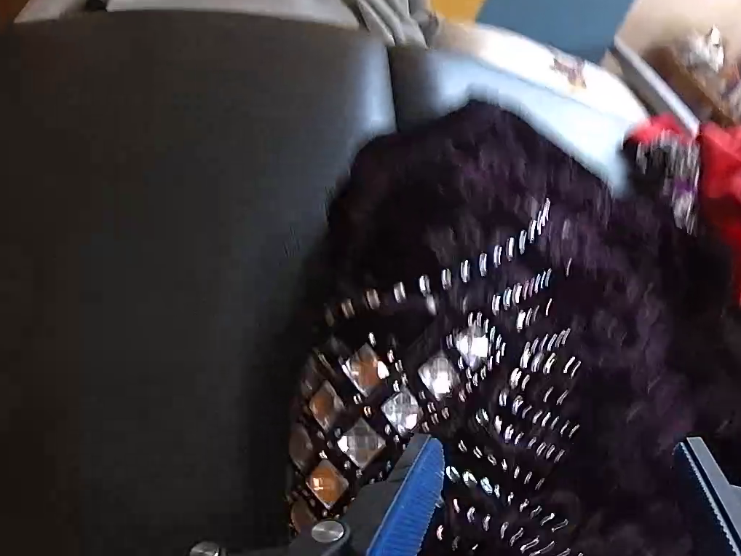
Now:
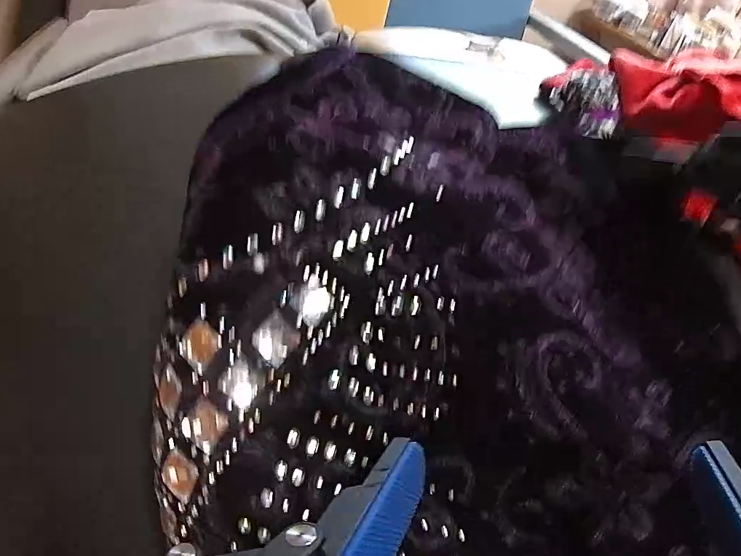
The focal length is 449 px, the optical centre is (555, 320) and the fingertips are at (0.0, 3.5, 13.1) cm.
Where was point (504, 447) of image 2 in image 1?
[598, 490]
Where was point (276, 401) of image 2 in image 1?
[430, 430]
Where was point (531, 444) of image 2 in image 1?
[613, 490]
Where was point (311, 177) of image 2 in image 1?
[476, 229]
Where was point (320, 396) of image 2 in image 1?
[468, 429]
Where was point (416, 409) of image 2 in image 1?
[544, 451]
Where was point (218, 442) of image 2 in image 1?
[373, 460]
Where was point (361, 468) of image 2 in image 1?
[494, 495]
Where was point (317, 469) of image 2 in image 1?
[454, 492]
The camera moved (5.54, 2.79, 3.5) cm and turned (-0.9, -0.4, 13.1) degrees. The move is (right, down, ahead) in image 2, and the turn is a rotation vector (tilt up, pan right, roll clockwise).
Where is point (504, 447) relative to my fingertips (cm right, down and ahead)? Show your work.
Same point in image 1: (598, 490)
Lens distortion: small
With the camera's turn undone = (598, 490) rotated by (0.9, 0.4, -13.1) degrees = (637, 468)
Shift in x = 637 - 504 = 133 px
Pixels from centre = 637 - 555 = 82 px
Depth = (focal length * move right - pixels from centre * move ahead) / shift = (449 * 5.54 - 82 * 3.5) / 133 = (2487.46 - 287) / 133 = 2200.46 / 133 = 16.5 cm
Right of the camera = (x - centre x) * depth / focal length = (504 - 555) * 16.5 / 449 = -1.9 cm
Down from the camera = (y - centre y) * depth / focal length = (447 - 320) * 16.5 / 449 = 4.7 cm
From the fingertips = (right, down, depth) - fingertips = (-1.9, 4.7, 16.5) - (0.0, 3.5, 13.1) = (-1.9, 1.2, 3.4) cm
Between the fingers? no
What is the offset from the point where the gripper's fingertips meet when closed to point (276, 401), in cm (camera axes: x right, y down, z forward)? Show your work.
Same point in image 1: (430, 430)
Lens distortion: too large to triangulate
Depth: about 12.9 cm
Right of the camera: about -9.5 cm
Down from the camera: about 2.7 cm
From the fingertips = (right, down, depth) - fingertips = (-9.5, 2.7, 12.9) - (0.0, 3.5, 13.1) = (-9.5, -0.8, -0.2) cm
Between the fingers? no
